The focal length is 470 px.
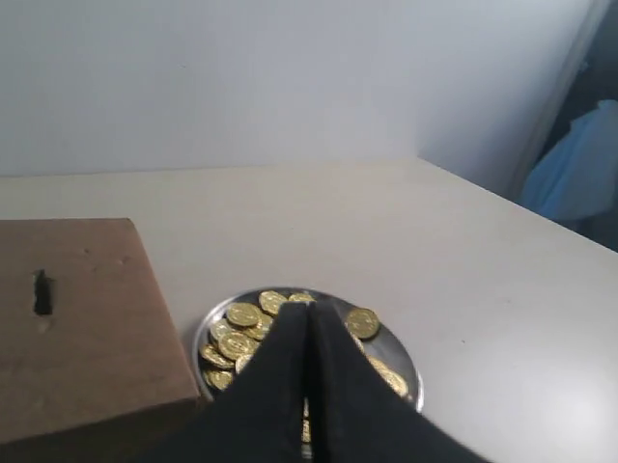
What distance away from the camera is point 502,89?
47.96 inches

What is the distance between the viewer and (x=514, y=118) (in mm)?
1336

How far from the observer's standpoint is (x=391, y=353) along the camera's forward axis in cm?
45.8

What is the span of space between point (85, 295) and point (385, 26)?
0.75 metres

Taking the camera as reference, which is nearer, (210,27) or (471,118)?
(210,27)

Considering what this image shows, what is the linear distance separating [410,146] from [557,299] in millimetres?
544

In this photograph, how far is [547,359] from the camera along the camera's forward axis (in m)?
0.52

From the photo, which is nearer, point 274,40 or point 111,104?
point 111,104

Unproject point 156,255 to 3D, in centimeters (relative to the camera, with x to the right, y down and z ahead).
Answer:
(-16.7, 5.0, 53.0)

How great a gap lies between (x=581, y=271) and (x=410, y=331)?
404mm

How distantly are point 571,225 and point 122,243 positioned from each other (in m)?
1.76

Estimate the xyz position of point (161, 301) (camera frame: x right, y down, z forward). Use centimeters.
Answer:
(-8.9, 5.6, 29.2)

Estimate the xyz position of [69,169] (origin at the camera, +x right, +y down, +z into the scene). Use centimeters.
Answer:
(-32.6, -5.6, 65.6)

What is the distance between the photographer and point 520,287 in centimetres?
65.5

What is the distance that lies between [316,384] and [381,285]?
1.642ft

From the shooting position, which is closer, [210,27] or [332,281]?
[332,281]

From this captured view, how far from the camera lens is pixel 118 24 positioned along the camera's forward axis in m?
0.60

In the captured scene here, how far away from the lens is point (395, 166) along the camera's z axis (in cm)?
104.8

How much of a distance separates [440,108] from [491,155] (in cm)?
35.9

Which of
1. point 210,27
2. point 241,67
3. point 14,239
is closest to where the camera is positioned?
point 14,239

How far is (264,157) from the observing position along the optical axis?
0.85 metres

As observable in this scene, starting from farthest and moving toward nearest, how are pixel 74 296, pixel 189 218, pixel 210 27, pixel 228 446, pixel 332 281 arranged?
1. pixel 210 27
2. pixel 189 218
3. pixel 332 281
4. pixel 74 296
5. pixel 228 446

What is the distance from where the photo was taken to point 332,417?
0.07 m
